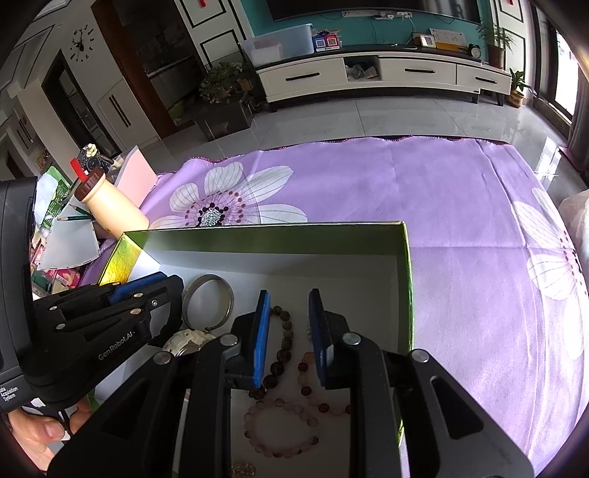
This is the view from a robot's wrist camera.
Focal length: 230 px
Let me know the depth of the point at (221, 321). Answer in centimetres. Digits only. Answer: 19.2
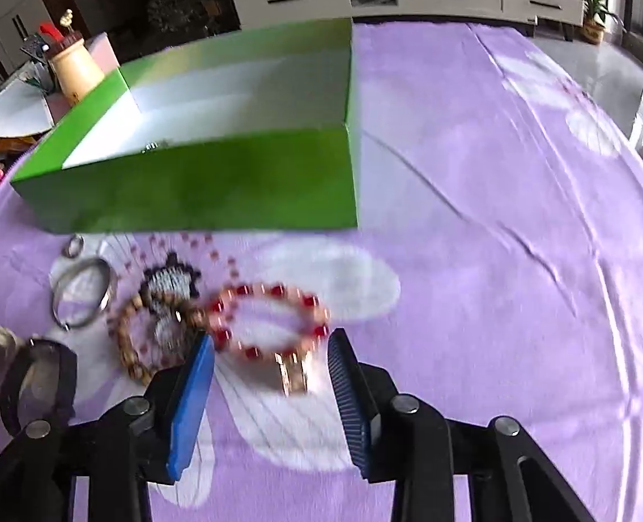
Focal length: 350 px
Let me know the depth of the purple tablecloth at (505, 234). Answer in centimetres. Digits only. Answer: 19.6
